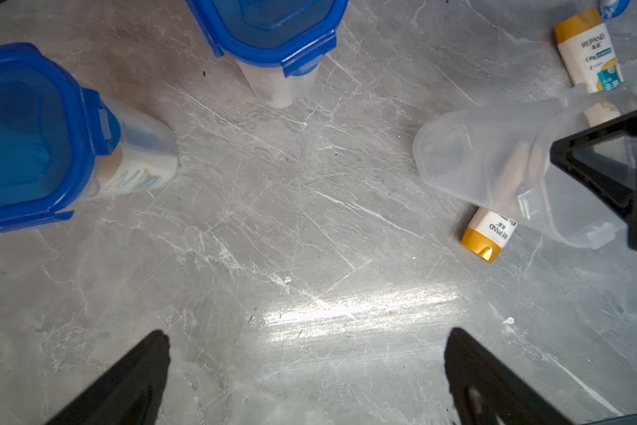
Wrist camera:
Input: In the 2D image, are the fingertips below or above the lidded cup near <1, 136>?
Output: below
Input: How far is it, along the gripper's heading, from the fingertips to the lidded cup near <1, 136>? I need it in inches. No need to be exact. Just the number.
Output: 3
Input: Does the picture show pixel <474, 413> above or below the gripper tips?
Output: below
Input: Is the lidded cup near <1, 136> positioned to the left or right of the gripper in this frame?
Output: left
